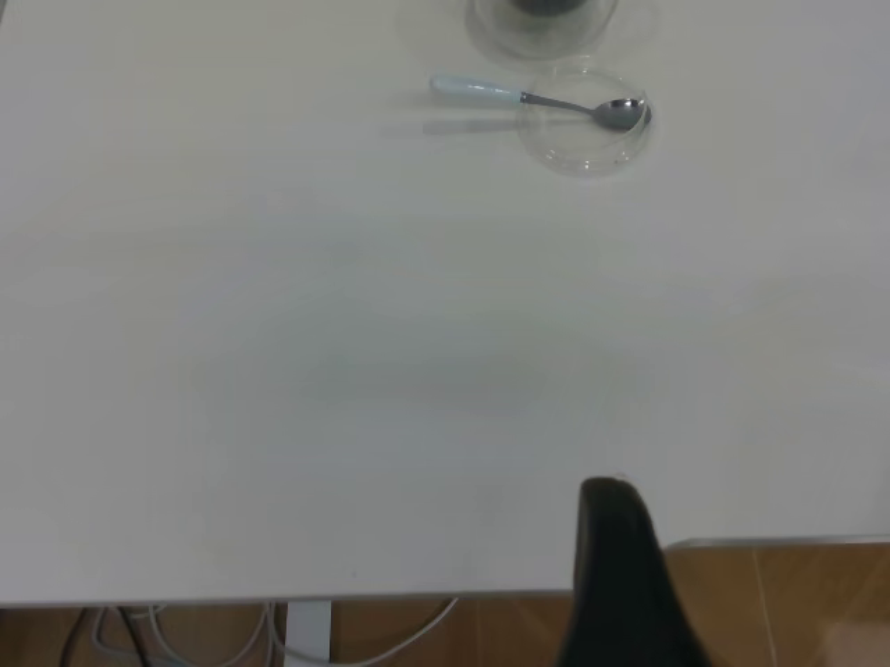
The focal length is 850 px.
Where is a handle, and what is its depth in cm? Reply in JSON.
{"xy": [447, 84], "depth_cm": 59.2}
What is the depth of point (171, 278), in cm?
53.5
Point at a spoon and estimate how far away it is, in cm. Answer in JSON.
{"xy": [619, 114], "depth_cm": 57.9}
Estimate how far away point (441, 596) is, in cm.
46.3
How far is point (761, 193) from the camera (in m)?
0.557
